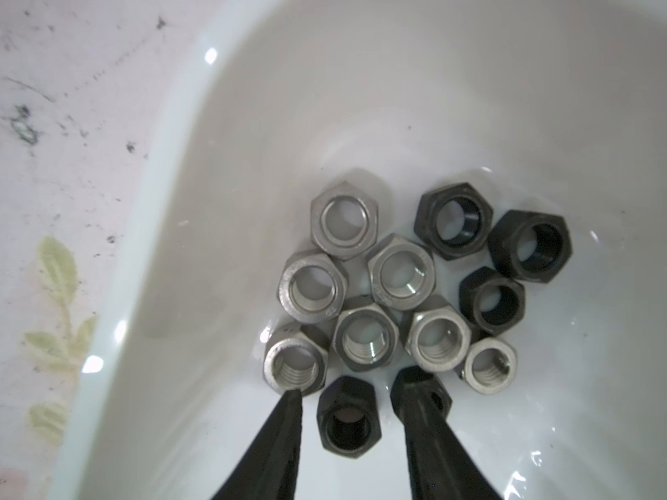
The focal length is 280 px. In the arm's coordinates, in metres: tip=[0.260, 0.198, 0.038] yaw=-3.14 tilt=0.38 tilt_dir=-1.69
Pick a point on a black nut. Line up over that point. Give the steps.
Black nut: at (349, 417)
Going straight down, the gripper lands at: (350, 378)
Error right in the image ≈ 0.000 m
Error up in the image ≈ -0.017 m
Image right, in the arm's axes = (cos(yaw), sin(yaw)) = (cos(-3.14), sin(-3.14)) = (-1.000, -0.002)
Image up, in the arm's axes = (-sin(yaw), cos(yaw)) = (0.002, -1.000)
Move = error right × image right + error up × image up = 0.000 × (-1.000, -0.002) + (-0.017) × (0.002, -1.000) = (0.000, 0.017) m
Goal = tip + move = (0.260, 0.198) + (0.000, 0.017) = (0.260, 0.215) m
Distance to move = √(0.000² + 0.017²) = 0.017 m
Lined up before moving (within 0.02 m)? 0.017 < 0.02, so yes
